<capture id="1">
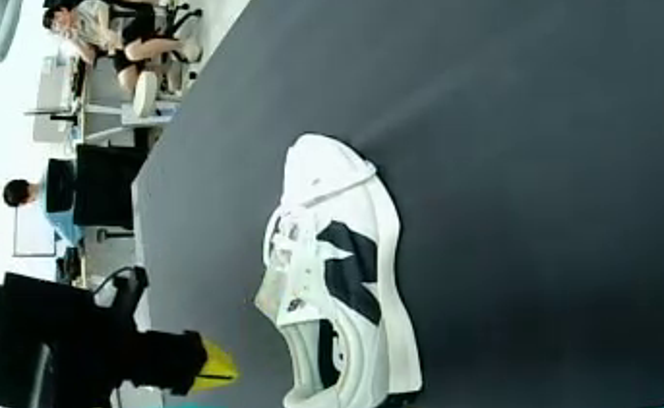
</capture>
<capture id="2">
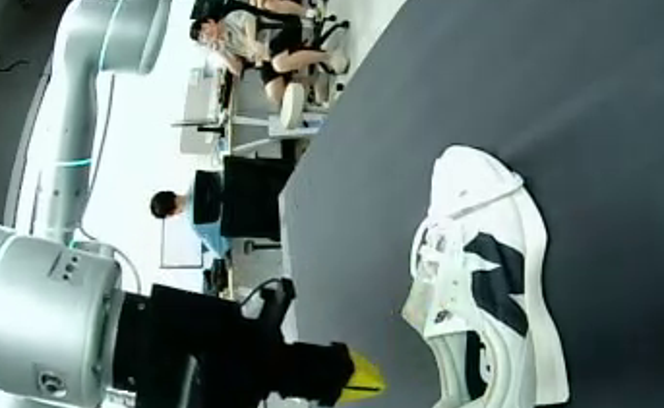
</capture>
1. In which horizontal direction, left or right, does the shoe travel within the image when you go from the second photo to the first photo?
Left.
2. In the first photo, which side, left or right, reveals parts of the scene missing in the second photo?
Right.
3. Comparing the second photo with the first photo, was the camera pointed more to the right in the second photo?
No.
